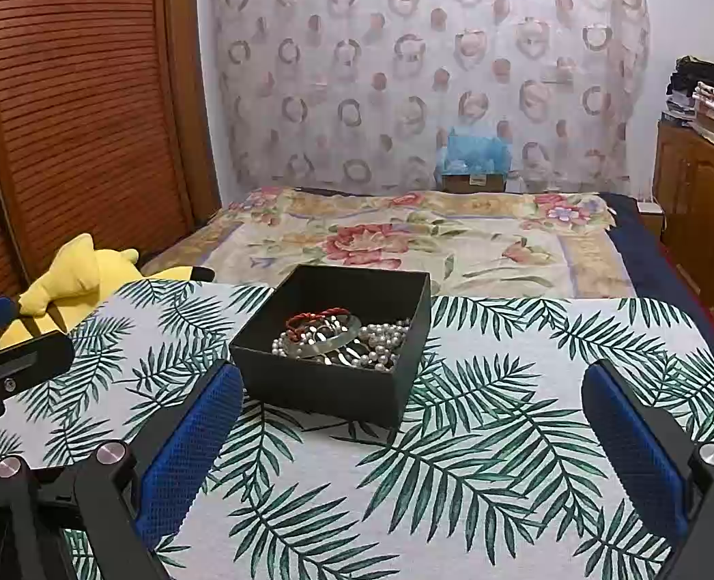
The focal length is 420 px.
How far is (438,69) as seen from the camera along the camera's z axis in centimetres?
184.4

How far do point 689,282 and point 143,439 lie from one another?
2039mm

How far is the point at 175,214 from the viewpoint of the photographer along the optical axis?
137.5cm

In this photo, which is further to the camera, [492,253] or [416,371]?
[492,253]

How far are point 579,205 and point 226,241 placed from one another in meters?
1.171

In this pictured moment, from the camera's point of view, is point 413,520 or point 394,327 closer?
point 413,520

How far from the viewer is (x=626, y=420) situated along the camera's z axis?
7.7 cm

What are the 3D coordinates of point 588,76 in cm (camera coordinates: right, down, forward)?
(110.1, -102.1, 161.2)

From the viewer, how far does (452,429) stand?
0.284m

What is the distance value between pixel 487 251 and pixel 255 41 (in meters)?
1.766

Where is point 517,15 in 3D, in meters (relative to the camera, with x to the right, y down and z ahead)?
(0.736, -1.310, 1.590)

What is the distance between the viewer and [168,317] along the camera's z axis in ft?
1.484

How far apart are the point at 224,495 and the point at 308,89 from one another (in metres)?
2.154

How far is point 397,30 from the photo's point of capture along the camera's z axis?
1783 mm

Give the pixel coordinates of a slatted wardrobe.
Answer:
[5, 95]

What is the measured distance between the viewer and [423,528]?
22.1 centimetres

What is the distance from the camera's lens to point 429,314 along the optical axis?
36.9cm

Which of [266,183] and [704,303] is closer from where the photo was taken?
[704,303]
